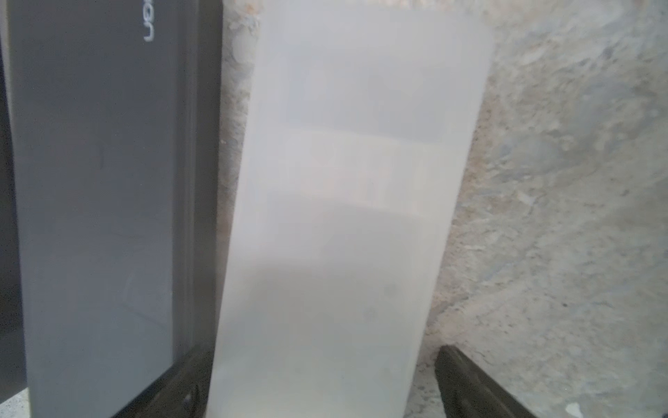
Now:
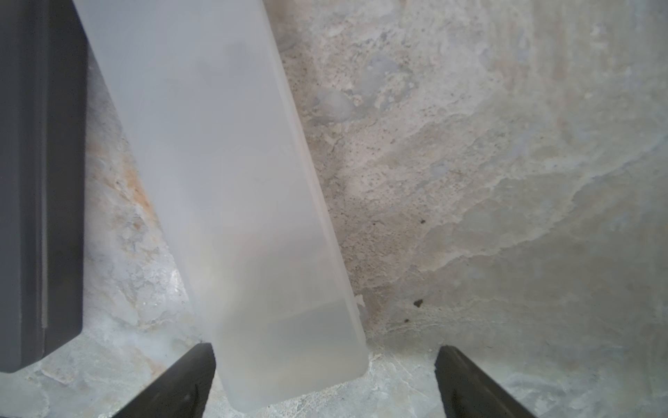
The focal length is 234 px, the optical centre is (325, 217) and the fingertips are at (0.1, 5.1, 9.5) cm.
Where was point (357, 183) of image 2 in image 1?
[569, 253]
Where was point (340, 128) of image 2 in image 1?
[542, 182]
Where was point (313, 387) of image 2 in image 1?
out of view
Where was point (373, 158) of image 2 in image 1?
[593, 218]
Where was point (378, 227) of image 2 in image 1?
[603, 311]
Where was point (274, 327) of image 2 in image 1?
out of view
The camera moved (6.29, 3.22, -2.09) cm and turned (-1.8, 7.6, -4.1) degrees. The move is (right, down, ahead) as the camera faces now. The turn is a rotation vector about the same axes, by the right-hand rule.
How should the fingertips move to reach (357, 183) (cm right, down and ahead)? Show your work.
Match in image 1: (569, 253)
Lens distortion: small
Without the rotation = (569, 253) rotated by (1.8, -7.6, 4.1) degrees = (508, 256)
Disparity in x = 508 - 357 = 151 px
Pixels from centre = 508 - 325 = 183 px
Depth = (focal length * move right - pixels from centre * move ahead) / disparity = (234 * 6.29 - 183 * (-2.09)) / 151 = (1471.86 - (-382.47)) / 151 = 1854.33 / 151 = 12.3 cm
Right of the camera = (x - centre x) * depth / focal length = (357 - 325) * 12.3 / 234 = 1.7 cm
Down from the camera = (y - centre y) * depth / focal length = (183 - 217) * 12.3 / 234 = -1.8 cm
From the fingertips = (right, down, depth) - fingertips = (1.7, -1.8, 12.3) - (0.1, 5.1, 9.5) = (1.6, -6.9, 2.8) cm
Between the fingers? no
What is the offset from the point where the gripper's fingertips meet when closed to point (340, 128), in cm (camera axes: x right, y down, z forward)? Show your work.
Match in image 1: (542, 182)
Lens distortion: small
Without the rotation = (542, 182) rotated by (1.8, -7.6, 4.1) degrees = (493, 192)
Disparity in x = 493 - 340 = 153 px
Pixels from centre = 493 - 325 = 168 px
Depth = (focal length * move right - pixels from centre * move ahead) / disparity = (234 * 6.29 - 168 * (-2.09)) / 153 = (1471.86 - (-351.12)) / 153 = 1822.98 / 153 = 11.9 cm
Right of the camera ≈ 0.8 cm
Down from the camera ≈ -4.2 cm
From the fingertips = (right, down, depth) - fingertips = (0.8, -4.2, 11.9) - (0.1, 5.1, 9.5) = (0.7, -9.3, 2.4) cm
Between the fingers? no
